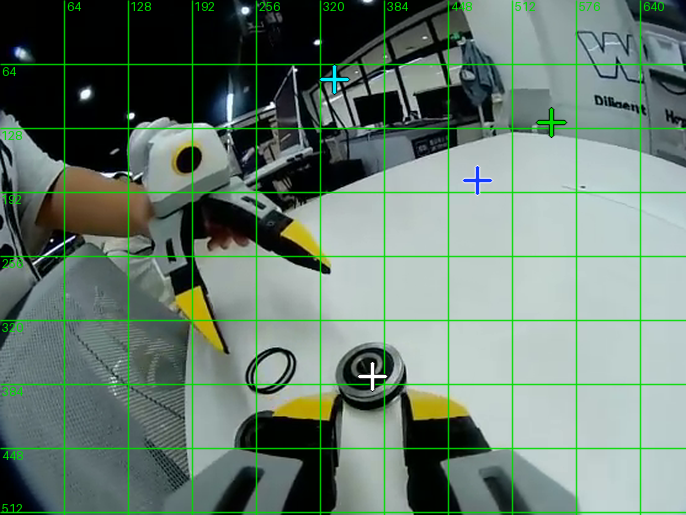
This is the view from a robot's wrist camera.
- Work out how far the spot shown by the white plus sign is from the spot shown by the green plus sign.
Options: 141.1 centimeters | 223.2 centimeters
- 223.2 centimeters
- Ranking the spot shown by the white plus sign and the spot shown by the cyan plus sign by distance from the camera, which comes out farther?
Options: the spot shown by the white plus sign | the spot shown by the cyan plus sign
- the spot shown by the cyan plus sign
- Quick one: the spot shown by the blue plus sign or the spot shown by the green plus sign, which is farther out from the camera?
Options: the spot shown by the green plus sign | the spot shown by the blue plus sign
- the spot shown by the green plus sign
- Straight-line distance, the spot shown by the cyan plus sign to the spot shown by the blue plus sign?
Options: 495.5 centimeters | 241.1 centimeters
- 495.5 centimeters
